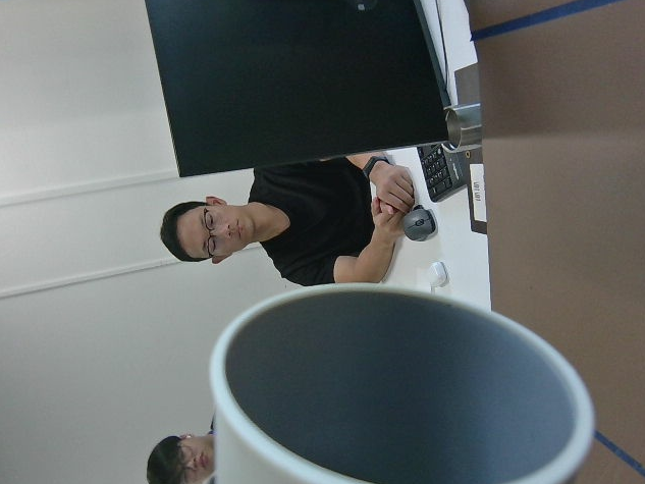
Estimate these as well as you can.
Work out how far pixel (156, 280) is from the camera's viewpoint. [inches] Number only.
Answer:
92.2
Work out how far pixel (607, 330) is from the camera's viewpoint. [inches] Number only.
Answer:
16.8
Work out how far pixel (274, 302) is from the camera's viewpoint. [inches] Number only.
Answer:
5.3
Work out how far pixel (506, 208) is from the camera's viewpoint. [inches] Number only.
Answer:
21.1
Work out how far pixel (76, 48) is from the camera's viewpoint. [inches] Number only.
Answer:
81.6
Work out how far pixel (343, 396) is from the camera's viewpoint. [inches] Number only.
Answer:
5.6
